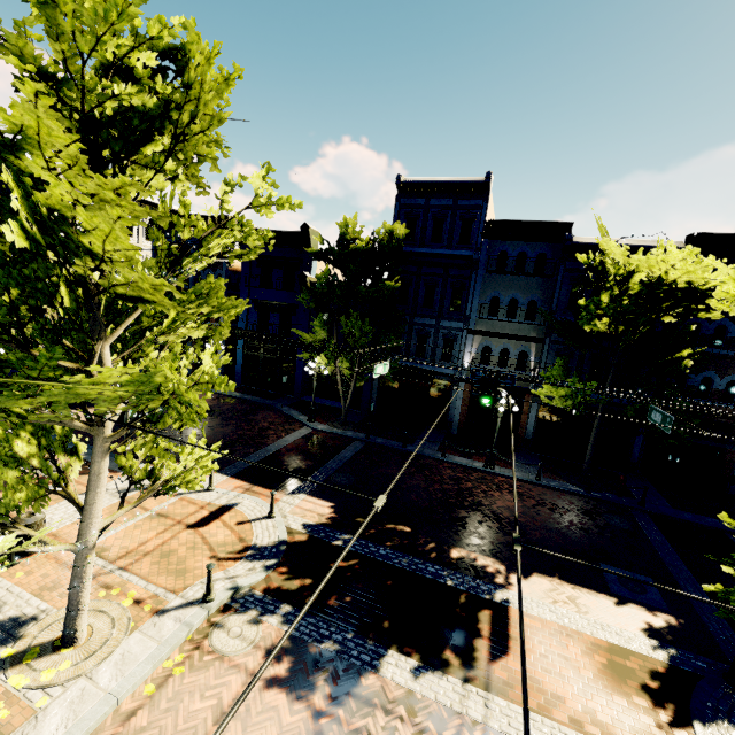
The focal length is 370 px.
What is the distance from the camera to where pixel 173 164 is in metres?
4.72

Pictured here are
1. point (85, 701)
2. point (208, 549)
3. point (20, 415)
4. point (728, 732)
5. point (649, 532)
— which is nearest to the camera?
point (20, 415)

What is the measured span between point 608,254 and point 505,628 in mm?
13398

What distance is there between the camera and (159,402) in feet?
18.3

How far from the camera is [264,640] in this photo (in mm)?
7594

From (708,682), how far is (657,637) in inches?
43.7

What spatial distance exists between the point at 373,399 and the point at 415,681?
17.2 metres

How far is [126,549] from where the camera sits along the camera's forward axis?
31.1ft

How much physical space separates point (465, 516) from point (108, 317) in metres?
12.2

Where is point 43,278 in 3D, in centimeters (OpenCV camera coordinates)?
(-362, -99, 411)

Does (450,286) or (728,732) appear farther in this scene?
(450,286)

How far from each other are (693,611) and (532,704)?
6.32 meters

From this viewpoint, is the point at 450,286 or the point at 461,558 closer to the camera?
the point at 461,558

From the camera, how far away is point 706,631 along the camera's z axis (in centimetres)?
922

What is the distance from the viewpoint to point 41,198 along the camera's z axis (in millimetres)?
3520

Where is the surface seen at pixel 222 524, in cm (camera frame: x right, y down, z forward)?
(-439, 474, 1111)

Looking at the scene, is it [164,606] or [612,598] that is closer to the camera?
[164,606]

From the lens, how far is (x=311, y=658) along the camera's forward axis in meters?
7.32

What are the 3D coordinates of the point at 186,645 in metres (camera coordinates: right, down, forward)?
(-3.58, 5.51, 7.28)

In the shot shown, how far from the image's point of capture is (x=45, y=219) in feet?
11.5

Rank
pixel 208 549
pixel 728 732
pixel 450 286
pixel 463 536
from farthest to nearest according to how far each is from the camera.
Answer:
pixel 450 286, pixel 463 536, pixel 208 549, pixel 728 732

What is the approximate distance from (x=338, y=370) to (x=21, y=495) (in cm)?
1566

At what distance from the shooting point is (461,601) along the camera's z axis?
9.23 metres
